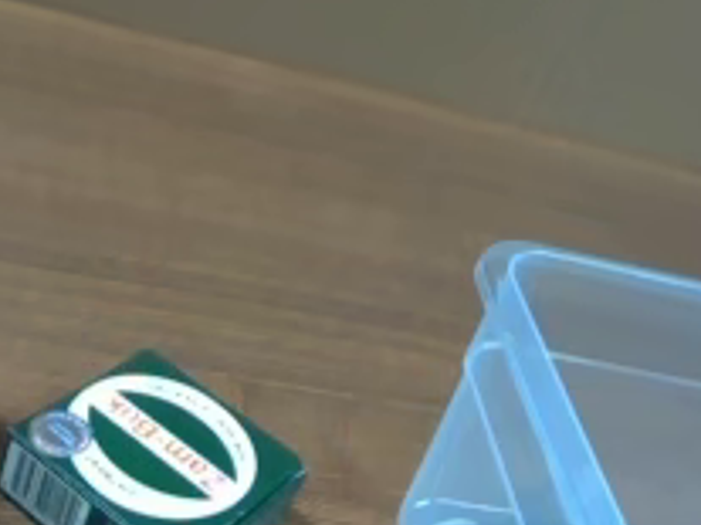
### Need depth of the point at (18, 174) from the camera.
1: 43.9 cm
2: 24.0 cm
1

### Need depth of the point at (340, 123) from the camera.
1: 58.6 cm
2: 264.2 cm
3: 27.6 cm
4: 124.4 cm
1

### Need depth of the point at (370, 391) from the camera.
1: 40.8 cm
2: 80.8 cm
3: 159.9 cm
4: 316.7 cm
1

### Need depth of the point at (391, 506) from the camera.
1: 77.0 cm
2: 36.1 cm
2

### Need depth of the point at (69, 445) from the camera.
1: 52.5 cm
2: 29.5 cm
2

